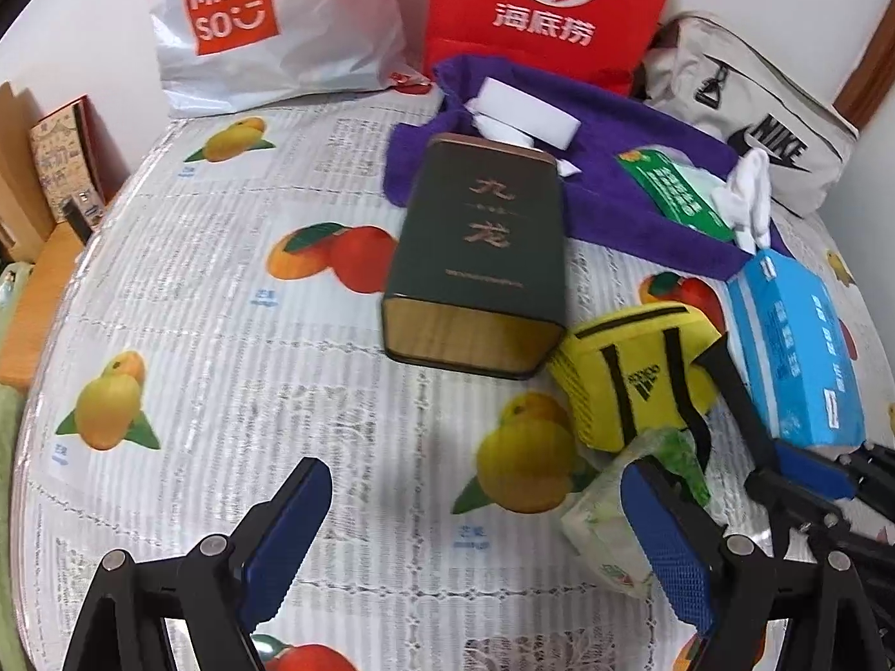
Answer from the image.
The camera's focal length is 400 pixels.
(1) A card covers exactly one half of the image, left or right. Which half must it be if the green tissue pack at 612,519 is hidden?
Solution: right
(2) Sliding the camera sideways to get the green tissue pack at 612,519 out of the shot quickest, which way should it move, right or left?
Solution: left
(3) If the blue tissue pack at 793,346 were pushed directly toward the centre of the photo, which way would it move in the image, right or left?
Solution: left
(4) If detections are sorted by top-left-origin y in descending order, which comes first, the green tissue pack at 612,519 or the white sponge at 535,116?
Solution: the green tissue pack
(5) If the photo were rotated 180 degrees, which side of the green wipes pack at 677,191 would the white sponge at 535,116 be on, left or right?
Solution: right
